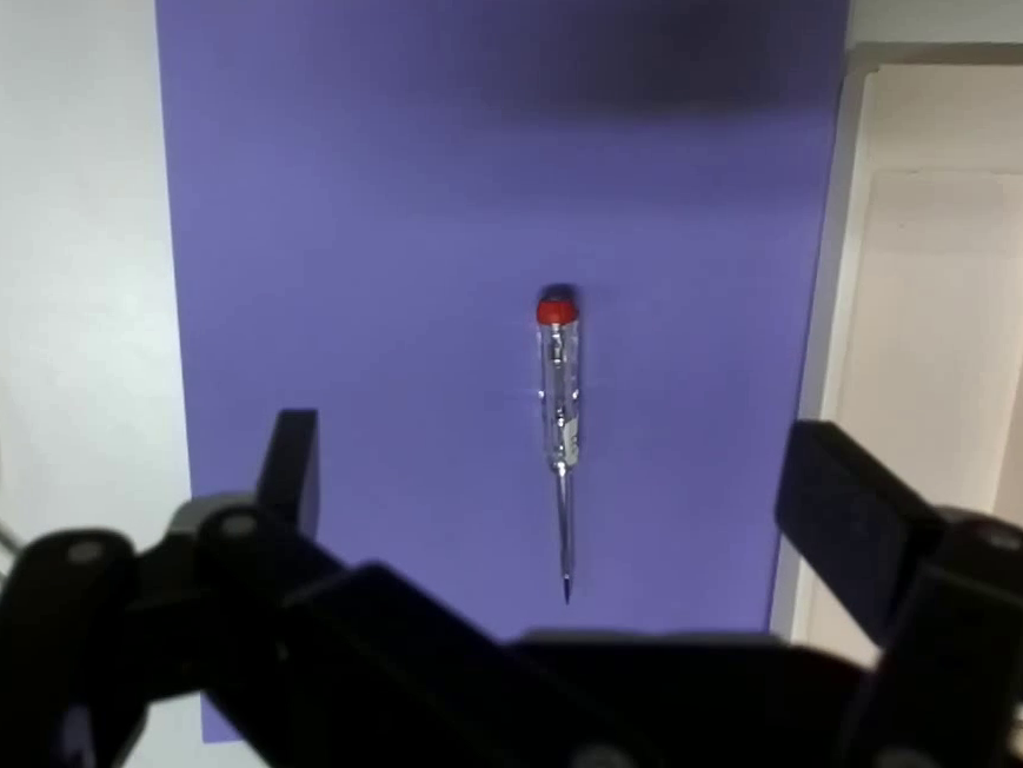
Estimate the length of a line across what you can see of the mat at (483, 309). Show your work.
Real size ≈ 25.7 cm
Opposite edges: (178, 309), (810, 309)
Apparent size = 810 - 178 = 632 px
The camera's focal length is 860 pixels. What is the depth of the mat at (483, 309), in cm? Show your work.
Depth = focal length * real size / apparent size = 860 * 25.7 / 632 = 35.0 cm
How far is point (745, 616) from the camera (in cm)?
38.5
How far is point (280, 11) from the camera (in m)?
0.326
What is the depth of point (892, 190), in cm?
33.2
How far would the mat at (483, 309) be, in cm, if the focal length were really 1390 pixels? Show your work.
Depth = focal length * real size / apparent size = 1390 * 25.7 / 632 = 56.5 cm
